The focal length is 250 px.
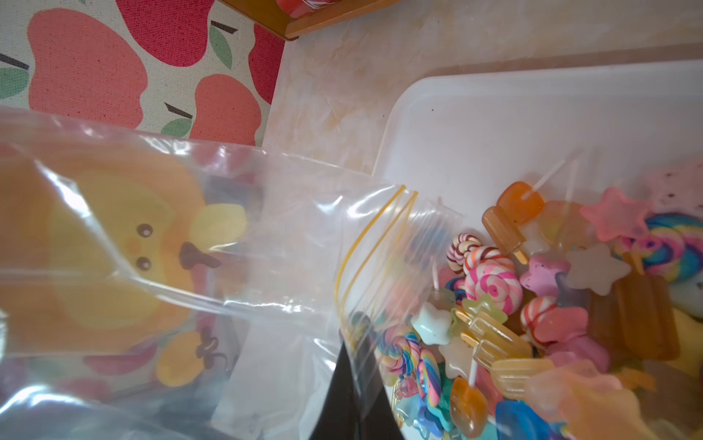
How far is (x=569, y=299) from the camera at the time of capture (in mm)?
113

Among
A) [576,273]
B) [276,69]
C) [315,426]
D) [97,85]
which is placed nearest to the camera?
[315,426]

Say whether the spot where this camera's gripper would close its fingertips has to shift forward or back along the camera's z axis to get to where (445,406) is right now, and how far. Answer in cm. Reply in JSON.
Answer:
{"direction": "forward", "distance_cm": 4.4}

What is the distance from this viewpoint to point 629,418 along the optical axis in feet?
0.248

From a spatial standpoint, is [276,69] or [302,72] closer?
[302,72]

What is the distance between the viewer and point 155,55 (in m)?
0.424

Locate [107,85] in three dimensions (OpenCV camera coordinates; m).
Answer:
(-0.405, -0.194, 0.404)

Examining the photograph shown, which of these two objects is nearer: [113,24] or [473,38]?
[473,38]

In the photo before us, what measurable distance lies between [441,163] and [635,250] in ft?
0.371

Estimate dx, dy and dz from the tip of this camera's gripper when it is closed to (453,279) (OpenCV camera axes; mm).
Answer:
(64, -11, 63)

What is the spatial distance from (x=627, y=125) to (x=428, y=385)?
0.162 metres

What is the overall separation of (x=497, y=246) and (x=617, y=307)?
0.056 m

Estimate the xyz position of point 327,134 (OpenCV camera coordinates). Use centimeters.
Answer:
(-3.3, -9.7, 32.7)

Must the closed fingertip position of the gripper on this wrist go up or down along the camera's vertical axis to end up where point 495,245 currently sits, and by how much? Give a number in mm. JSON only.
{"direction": "up", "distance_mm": 32}

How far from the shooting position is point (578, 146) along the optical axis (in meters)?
0.130

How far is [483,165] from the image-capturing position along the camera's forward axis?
0.166 m

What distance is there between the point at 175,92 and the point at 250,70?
0.146m

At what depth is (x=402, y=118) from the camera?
22.7 cm

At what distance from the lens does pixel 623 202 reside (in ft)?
0.353

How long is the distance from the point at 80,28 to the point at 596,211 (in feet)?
2.079

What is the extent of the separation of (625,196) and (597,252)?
0.030 m

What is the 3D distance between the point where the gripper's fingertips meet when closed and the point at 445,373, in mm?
80

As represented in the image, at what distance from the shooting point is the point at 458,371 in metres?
0.136

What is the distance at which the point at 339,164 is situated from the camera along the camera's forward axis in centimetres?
29.9

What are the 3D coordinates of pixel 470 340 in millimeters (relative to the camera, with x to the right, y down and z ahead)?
(62, 63, 130)

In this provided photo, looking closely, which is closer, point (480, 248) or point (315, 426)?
point (315, 426)

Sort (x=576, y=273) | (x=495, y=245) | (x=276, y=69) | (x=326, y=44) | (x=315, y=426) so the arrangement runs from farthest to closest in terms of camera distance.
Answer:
(x=276, y=69), (x=326, y=44), (x=495, y=245), (x=576, y=273), (x=315, y=426)
